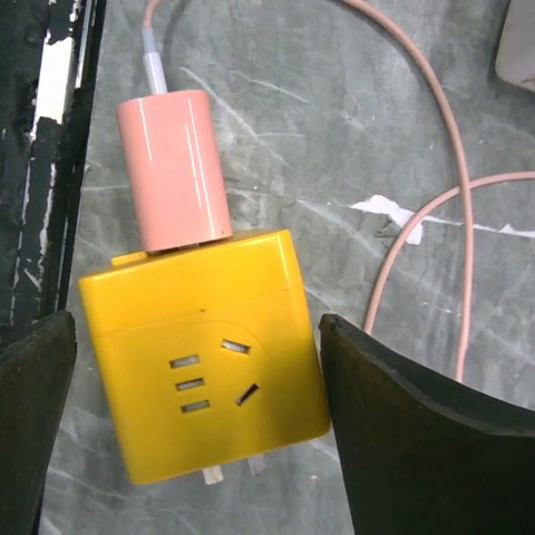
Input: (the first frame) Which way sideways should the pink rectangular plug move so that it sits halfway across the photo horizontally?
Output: right
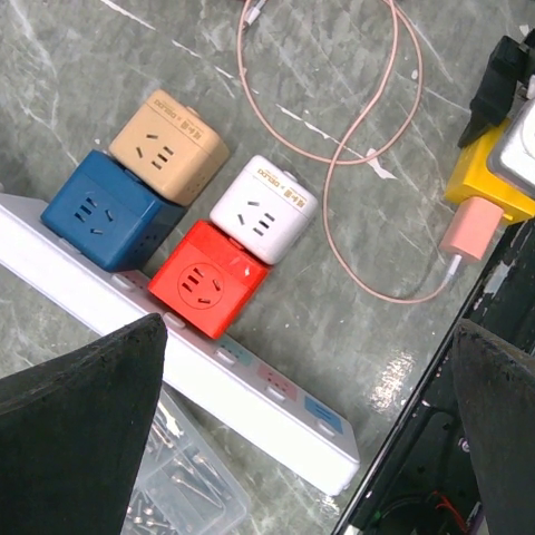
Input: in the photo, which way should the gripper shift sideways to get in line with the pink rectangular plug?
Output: right
